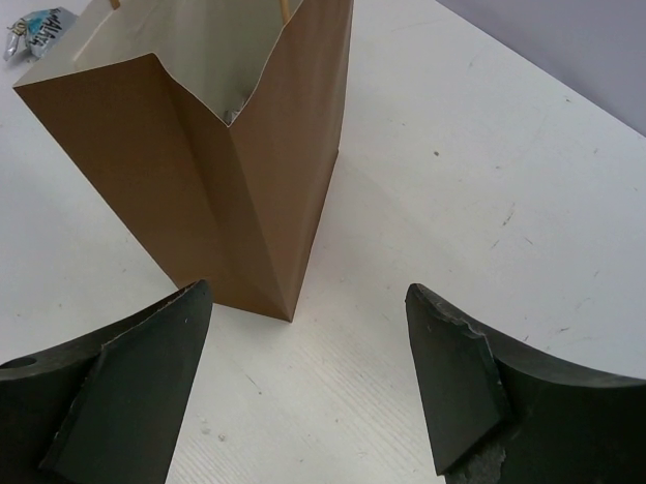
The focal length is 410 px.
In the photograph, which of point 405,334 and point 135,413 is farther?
point 405,334

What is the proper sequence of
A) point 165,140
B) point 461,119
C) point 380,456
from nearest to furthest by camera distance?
1. point 165,140
2. point 380,456
3. point 461,119

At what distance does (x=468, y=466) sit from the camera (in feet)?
0.285

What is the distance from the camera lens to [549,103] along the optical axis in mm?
522

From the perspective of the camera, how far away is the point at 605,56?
49.1 centimetres

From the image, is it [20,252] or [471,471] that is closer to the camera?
[471,471]

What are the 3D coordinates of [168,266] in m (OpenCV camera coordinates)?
(-0.125, 0.020, 0.328)

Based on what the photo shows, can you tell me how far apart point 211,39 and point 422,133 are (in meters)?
0.274

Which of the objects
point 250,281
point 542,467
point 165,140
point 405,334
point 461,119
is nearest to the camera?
point 542,467

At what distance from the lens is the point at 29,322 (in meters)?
0.383

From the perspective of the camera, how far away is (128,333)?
3.71 inches

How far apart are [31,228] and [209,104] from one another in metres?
0.247

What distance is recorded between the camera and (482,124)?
504 millimetres

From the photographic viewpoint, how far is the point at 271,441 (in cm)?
34.7

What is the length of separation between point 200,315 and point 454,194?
0.382m

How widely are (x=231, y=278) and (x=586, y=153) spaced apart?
0.451 m

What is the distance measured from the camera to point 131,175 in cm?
21.5

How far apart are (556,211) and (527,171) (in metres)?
0.058

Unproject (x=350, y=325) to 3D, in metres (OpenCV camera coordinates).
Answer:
(0.027, 0.081, 0.393)

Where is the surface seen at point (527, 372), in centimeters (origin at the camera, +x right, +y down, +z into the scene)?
(3.5, 2.3, 6.9)

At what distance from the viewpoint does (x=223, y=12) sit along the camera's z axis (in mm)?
321

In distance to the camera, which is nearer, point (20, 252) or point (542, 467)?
point (542, 467)
